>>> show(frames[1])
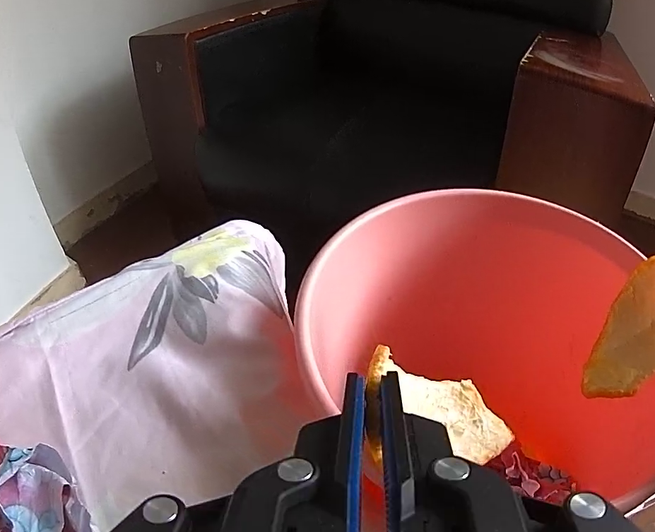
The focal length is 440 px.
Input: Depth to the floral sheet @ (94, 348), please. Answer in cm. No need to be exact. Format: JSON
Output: {"estimate_cm": 24}
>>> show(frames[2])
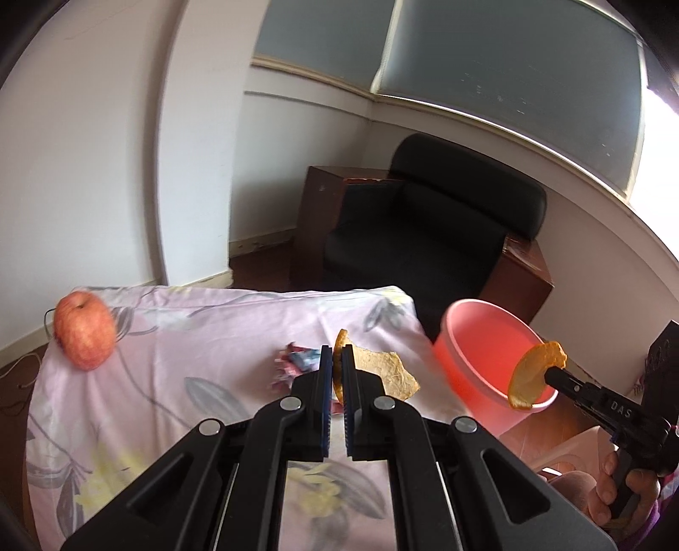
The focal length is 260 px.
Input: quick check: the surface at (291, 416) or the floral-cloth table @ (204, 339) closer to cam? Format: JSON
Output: {"estimate": "surface at (291, 416)"}
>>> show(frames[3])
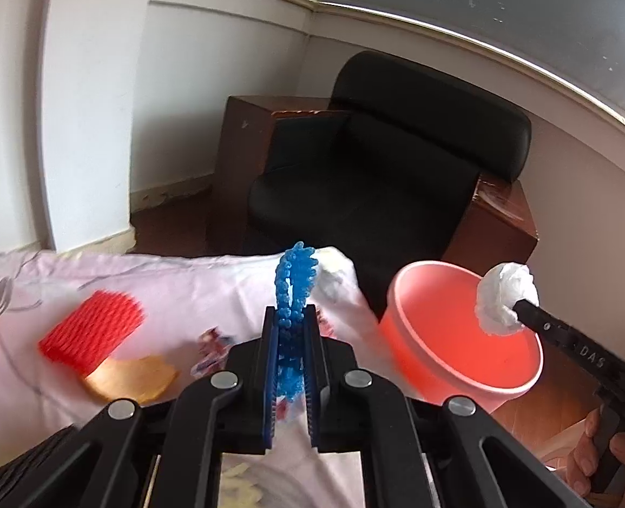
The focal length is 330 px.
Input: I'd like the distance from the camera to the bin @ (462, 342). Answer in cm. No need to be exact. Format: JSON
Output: {"estimate_cm": 46}
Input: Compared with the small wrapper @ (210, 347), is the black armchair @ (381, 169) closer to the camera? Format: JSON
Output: {"estimate": false}
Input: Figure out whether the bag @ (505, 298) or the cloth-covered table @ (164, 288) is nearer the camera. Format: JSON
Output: {"estimate": "bag"}
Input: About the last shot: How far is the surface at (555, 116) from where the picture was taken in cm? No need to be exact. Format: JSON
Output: {"estimate_cm": 96}
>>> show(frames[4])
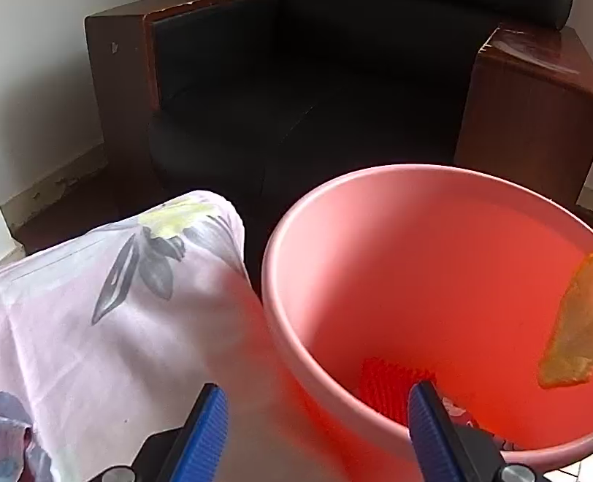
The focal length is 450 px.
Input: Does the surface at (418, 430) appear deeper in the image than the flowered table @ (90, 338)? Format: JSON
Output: {"estimate": false}
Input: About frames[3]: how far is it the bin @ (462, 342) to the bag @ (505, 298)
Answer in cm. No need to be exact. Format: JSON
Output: {"estimate_cm": 25}
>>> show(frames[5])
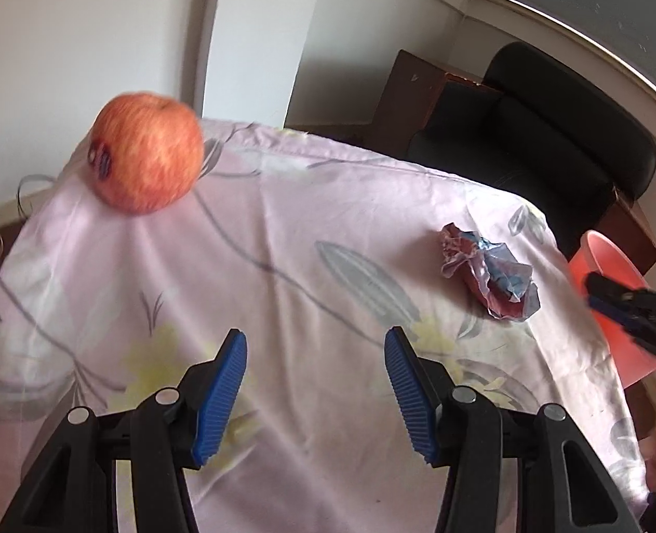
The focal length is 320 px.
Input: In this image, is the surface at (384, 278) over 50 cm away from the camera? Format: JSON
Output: {"estimate": false}
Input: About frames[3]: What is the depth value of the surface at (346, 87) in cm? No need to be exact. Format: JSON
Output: {"estimate_cm": 121}
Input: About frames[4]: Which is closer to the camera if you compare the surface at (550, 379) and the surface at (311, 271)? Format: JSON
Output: {"estimate": "surface at (550, 379)"}
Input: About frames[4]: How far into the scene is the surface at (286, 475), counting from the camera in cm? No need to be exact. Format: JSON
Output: {"estimate_cm": 17}
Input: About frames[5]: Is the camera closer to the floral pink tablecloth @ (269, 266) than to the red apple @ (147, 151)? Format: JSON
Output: {"estimate": false}
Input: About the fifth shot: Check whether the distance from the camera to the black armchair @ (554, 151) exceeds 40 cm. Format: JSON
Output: {"estimate": true}
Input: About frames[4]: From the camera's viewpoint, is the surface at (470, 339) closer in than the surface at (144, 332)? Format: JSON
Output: {"estimate": false}
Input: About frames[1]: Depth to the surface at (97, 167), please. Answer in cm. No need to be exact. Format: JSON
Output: {"estimate_cm": 114}
